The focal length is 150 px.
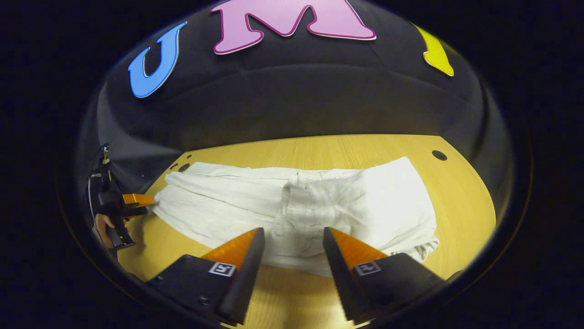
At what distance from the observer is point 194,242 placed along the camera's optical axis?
189 millimetres

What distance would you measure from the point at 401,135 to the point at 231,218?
558 millimetres

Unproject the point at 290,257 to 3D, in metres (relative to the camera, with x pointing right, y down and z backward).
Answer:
(-0.003, 0.131, -0.157)

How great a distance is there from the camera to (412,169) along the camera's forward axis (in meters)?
0.185

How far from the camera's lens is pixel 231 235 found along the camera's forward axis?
20.2 centimetres

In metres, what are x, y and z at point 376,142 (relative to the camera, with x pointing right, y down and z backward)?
(0.250, -0.086, -0.379)

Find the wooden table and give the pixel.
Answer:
[456,192]

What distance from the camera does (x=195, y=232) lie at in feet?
0.684

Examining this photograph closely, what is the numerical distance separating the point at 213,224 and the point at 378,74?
0.516 metres

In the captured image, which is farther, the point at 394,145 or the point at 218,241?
the point at 394,145

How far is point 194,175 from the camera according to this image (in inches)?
14.28

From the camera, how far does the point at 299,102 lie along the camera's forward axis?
1.120 ft

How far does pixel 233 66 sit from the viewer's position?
248mm

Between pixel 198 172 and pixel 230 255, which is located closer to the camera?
pixel 230 255

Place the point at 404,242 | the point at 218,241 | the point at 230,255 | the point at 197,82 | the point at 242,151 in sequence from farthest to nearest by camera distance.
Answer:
the point at 242,151
the point at 197,82
the point at 218,241
the point at 404,242
the point at 230,255

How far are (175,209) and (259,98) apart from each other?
1.274ft

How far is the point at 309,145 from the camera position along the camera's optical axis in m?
0.412

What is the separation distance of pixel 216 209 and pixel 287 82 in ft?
1.175
